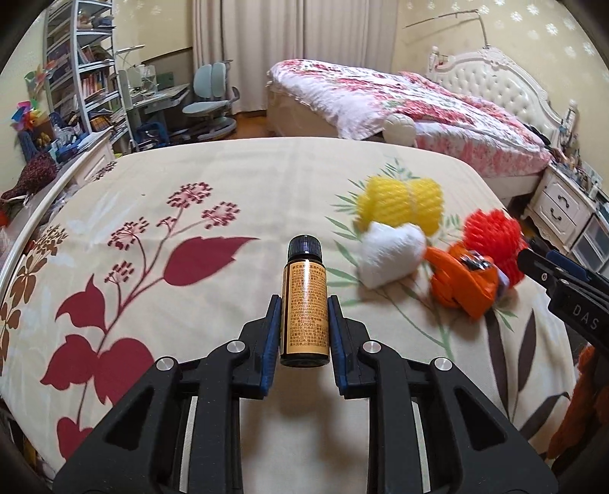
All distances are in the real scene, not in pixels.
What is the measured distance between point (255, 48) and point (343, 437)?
2.945m

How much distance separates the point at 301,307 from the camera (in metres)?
0.102

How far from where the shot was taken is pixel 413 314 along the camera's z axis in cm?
15.0

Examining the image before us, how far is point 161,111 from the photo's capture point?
1858mm

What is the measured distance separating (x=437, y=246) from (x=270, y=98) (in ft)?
7.005

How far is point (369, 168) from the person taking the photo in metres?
0.292

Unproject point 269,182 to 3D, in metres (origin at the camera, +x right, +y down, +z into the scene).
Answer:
(-0.041, -0.073, 0.263)

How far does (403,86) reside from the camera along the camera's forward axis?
1063 mm

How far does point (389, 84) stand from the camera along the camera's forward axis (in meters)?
1.045

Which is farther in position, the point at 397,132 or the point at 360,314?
the point at 397,132

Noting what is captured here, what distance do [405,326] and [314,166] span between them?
0.223m

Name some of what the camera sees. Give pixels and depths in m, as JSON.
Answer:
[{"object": "small brown bottle", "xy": [304, 304], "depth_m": 0.103}]

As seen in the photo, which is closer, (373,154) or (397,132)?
(373,154)

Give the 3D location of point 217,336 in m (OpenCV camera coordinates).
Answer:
(-0.057, 0.059, 0.138)

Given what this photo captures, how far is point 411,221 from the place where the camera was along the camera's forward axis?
0.180 m

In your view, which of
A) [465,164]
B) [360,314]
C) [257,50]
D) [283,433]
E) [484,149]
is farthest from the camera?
[257,50]

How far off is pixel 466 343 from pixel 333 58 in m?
3.122

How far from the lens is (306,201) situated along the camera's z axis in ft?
0.781
